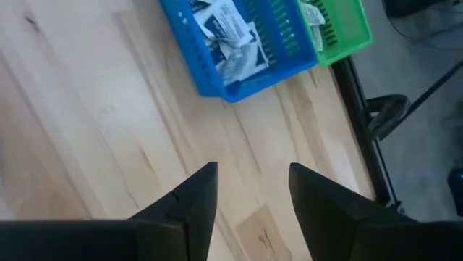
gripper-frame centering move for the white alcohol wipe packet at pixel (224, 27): 0.8 in left / 2.7 in up
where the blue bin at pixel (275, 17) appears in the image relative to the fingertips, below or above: above
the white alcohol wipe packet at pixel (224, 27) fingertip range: 6.4 in
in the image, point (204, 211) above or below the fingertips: below
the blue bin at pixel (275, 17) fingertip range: 7.1 in
